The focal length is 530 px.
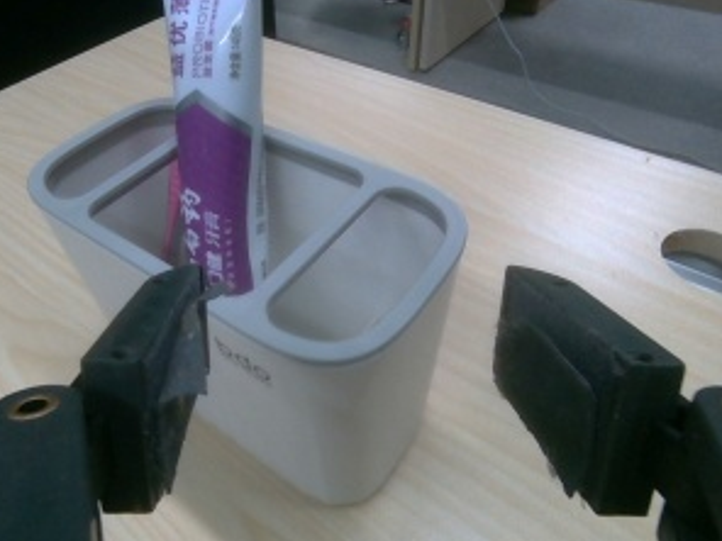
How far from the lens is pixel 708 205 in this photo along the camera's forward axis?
0.350 m

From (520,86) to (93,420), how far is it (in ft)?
6.285

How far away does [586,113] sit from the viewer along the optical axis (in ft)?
5.528

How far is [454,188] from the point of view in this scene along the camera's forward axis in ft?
1.173

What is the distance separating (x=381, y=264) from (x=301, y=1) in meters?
2.440

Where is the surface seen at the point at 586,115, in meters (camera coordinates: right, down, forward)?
(0.677, -0.470, 1.678)

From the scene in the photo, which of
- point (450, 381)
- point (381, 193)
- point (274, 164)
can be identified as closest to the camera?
point (381, 193)

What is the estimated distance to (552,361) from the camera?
84mm

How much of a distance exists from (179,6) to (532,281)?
5.92 inches

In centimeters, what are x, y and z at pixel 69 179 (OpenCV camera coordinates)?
(-11.2, -3.5, 19.2)

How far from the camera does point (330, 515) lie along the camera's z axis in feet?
0.702

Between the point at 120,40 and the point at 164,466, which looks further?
the point at 120,40

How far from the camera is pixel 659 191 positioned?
358 mm

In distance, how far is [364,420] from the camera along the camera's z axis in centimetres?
15.9

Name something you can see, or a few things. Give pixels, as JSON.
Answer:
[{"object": "holder", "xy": [313, 339]}]

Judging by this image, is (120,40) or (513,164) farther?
(120,40)

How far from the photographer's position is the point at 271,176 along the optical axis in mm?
207

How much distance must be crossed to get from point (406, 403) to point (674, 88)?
1971 mm
